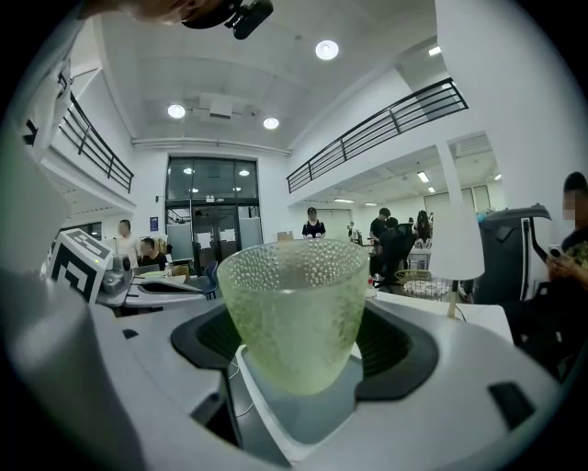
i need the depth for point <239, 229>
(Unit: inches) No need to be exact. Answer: Approx. 199 inches
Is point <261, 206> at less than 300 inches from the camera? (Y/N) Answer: Y
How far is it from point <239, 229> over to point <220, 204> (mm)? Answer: Approx. 1157 millimetres
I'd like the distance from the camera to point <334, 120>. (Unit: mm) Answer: Approx. 3533 millimetres
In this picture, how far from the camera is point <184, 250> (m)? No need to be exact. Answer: Approx. 3.99 metres
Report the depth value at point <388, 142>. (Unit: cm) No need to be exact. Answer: Approx. 228 centimetres
